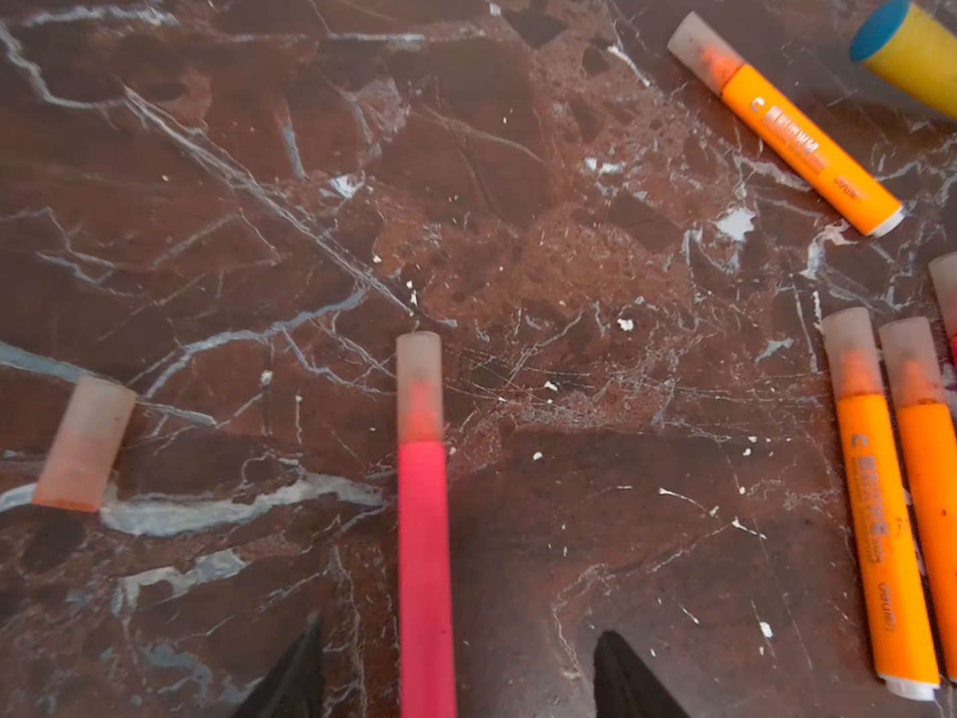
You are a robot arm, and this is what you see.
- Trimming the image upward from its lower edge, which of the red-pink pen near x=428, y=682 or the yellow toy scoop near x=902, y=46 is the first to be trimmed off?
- the red-pink pen
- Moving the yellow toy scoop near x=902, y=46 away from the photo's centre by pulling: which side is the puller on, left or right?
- right
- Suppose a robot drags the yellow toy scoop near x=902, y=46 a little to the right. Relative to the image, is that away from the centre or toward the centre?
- away from the centre
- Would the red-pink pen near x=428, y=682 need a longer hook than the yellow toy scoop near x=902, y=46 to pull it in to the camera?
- no
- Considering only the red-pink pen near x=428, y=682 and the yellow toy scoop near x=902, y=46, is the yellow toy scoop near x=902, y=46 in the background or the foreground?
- the background
